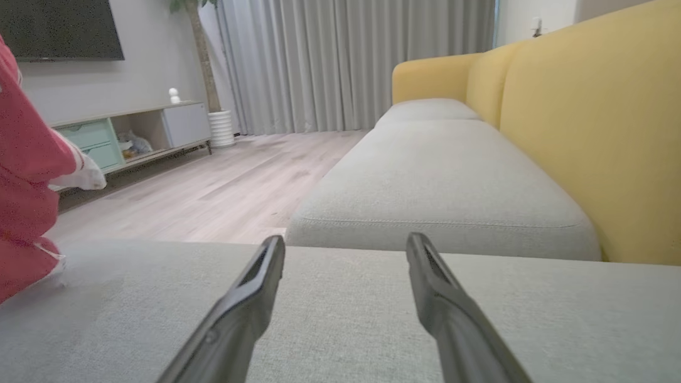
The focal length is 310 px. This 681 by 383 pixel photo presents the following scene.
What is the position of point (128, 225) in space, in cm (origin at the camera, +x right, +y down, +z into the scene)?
(-107.1, 17.3, 154.3)

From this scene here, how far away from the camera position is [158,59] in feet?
9.471

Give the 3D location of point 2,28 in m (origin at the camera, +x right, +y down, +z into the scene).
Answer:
(-1.892, -0.918, 1.691)

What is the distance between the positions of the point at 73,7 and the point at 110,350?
110.00 inches

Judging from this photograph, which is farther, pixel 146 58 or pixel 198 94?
pixel 198 94

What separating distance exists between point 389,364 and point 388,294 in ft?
0.268

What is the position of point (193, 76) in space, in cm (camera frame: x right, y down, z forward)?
(-152.9, -118.9, 331.3)

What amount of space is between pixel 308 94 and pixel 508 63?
2.702 m

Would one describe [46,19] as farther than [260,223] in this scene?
Yes

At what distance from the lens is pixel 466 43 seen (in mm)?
3241

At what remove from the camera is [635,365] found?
188 mm

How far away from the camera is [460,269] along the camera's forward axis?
1.067 ft

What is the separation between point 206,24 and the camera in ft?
11.586

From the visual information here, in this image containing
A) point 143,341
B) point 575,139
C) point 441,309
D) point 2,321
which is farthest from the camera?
point 575,139

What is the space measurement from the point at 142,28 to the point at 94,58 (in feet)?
2.237

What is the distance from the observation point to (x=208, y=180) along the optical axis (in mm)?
2201

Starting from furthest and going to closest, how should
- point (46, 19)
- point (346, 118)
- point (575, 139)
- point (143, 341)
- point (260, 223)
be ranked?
point (346, 118), point (46, 19), point (260, 223), point (575, 139), point (143, 341)

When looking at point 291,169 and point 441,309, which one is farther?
point 291,169

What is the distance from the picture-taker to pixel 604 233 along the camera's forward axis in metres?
0.521

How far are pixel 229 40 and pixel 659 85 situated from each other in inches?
161.79

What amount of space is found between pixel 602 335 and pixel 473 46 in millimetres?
3589

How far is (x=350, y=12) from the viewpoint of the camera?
133.58 inches

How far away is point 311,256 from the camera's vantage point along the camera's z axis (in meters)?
0.376
